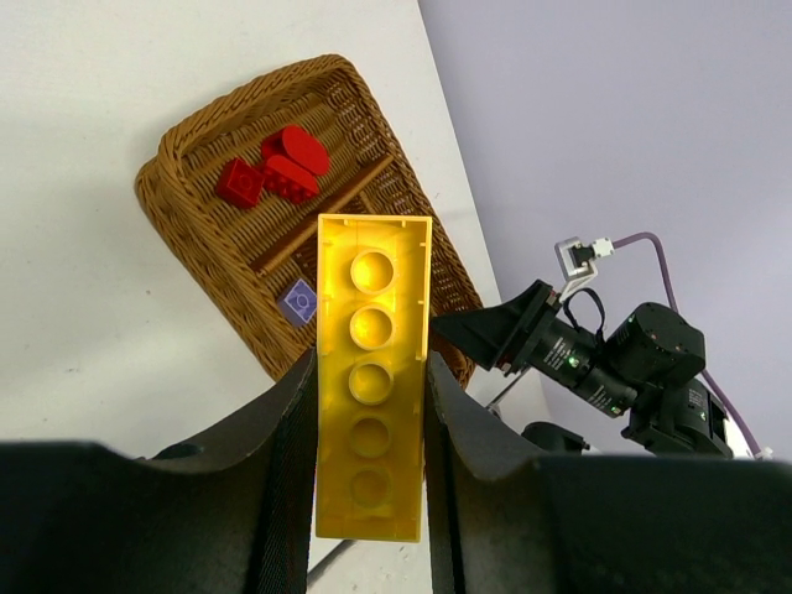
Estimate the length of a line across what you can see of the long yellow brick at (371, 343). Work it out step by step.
Real span ≈ 9.3 cm
Edges: (367, 539), (375, 216)
Span in the image = √((375 - 367)² + (539 - 216)²) = 323 px
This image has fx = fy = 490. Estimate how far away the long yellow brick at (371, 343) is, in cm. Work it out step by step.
Depth = focal length × real span / span in the image = 490 × 9.3 / 323 = 14.1 cm
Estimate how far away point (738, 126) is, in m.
0.651
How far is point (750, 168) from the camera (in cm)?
65.4
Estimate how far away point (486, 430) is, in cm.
8.8
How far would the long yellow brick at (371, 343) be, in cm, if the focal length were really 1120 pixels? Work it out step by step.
Depth = focal length × real span / span in the image = 1120 × 9.3 / 323 = 32.2 cm
